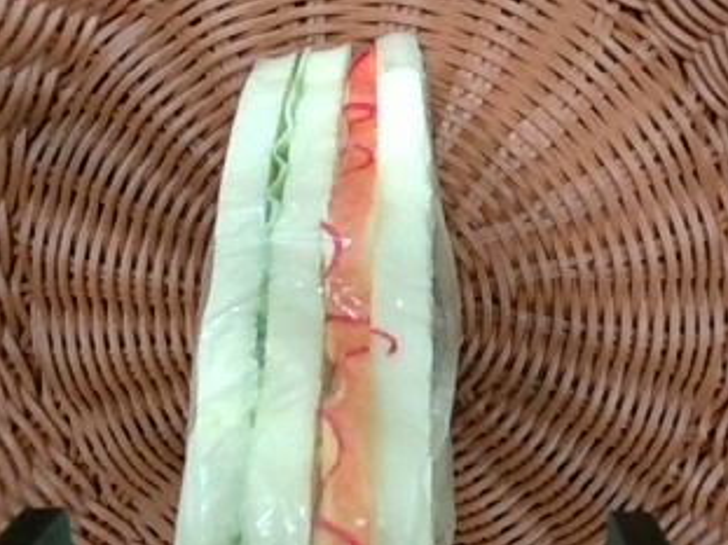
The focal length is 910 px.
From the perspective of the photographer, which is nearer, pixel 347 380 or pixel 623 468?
pixel 347 380

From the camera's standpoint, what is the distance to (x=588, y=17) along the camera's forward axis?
24.8 centimetres

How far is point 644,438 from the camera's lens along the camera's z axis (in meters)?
0.27

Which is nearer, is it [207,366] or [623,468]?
[207,366]

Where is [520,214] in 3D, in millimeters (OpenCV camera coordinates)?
(45, -17, 259)

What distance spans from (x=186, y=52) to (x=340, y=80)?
0.06 meters

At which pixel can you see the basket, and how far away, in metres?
(689,176), 0.250 metres

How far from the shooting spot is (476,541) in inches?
11.07

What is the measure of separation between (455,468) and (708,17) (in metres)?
0.15

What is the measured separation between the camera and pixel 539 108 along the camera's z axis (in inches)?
9.95

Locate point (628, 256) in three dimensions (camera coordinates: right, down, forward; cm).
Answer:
(7.5, -0.5, 25.5)

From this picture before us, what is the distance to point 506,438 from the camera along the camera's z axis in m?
0.28

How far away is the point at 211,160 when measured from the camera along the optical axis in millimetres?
262

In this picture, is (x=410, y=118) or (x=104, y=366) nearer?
(x=410, y=118)

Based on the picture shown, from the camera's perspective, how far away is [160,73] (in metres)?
0.26

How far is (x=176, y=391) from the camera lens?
28.3 centimetres

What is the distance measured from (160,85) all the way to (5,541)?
0.16 meters

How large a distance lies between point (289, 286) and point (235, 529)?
51 mm

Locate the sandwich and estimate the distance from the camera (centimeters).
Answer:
[314,408], 18.3 centimeters
